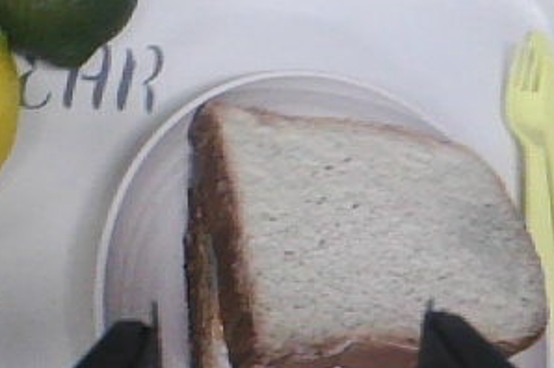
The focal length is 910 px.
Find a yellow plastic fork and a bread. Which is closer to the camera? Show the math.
Yellow plastic fork: pixel (538, 106), depth ≈ 46.3 cm
Bread: pixel (331, 223), depth ≈ 32.6 cm
Compare the depths: 32.6 < 46.3
Closer: bread
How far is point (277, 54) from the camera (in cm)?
40.4
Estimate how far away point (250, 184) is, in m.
0.319
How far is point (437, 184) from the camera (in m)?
0.365
